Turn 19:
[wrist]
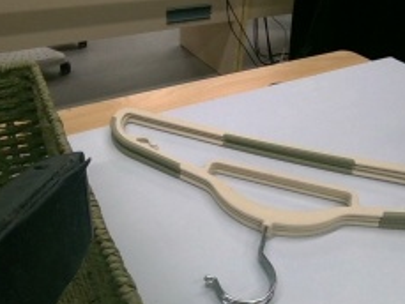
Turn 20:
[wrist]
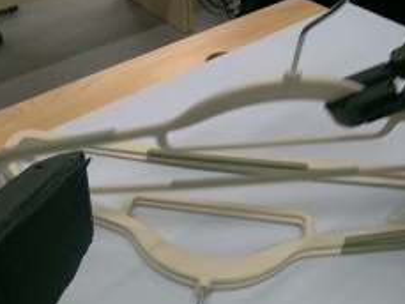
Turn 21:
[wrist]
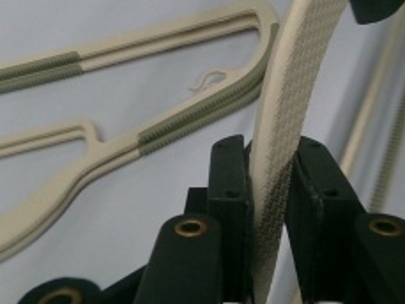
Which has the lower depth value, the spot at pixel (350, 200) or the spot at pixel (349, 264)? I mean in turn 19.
spot at pixel (349, 264)

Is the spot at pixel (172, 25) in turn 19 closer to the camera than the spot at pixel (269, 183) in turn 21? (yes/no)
no

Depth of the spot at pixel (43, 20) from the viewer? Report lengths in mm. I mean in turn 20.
1887

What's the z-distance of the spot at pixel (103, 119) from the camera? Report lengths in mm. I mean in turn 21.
243

